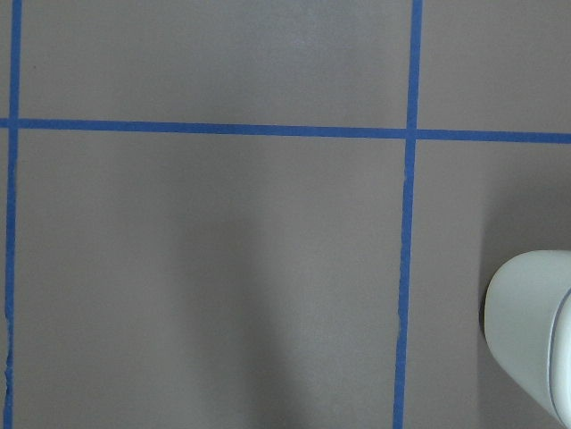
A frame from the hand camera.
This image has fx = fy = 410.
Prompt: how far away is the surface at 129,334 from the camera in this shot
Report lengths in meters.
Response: 0.422 m

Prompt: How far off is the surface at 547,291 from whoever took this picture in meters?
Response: 0.313 m

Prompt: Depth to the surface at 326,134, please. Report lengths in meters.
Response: 0.410 m

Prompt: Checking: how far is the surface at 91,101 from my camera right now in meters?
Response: 0.416 m

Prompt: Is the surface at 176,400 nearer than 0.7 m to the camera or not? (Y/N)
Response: Y

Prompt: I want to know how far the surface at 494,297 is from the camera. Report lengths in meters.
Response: 0.384 m

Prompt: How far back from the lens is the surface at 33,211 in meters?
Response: 0.421 m

